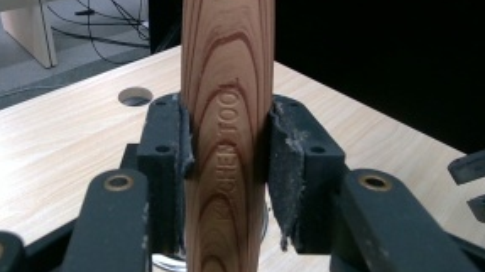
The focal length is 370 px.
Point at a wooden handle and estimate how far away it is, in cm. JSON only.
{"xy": [227, 22], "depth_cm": 9.0}
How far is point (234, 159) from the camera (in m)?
0.098
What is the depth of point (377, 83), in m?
1.068
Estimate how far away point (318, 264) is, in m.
0.336
